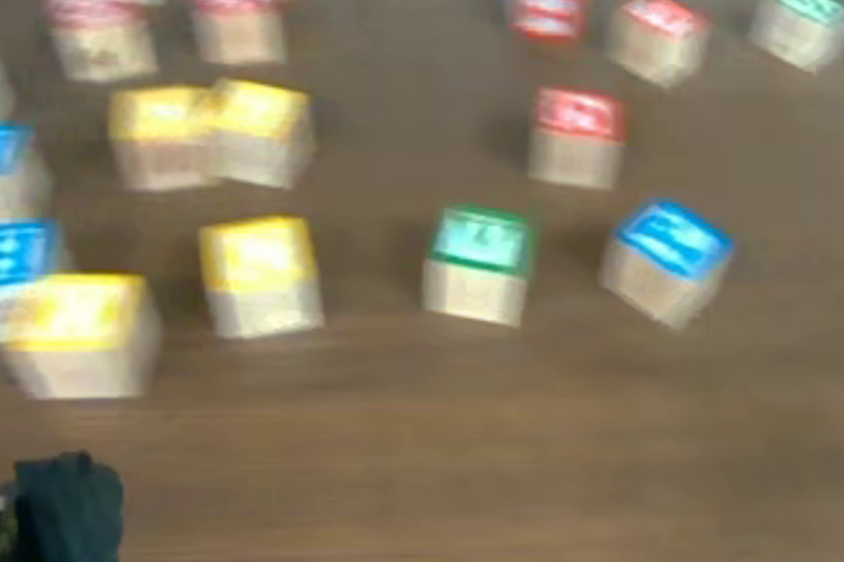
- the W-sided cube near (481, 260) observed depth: 30.6cm.
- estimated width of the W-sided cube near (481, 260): 3.7cm.
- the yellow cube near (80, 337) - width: 4.8cm.
